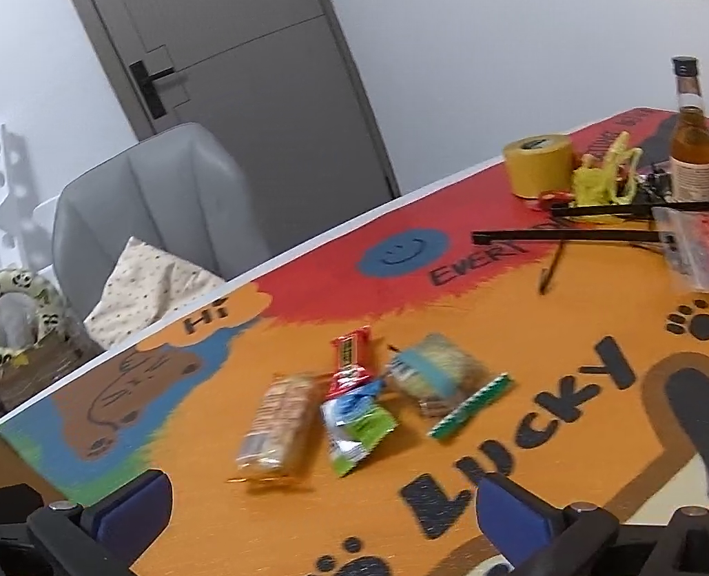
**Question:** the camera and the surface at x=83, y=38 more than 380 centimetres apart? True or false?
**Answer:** false

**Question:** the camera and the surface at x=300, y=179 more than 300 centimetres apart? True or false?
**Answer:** false

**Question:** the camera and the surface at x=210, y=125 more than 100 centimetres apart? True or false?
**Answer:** true

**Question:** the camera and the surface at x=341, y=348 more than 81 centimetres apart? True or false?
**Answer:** false

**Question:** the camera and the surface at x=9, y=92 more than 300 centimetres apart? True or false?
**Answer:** false

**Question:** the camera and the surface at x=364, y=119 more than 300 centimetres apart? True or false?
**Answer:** false

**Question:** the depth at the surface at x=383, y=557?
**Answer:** Roughly 23 centimetres.

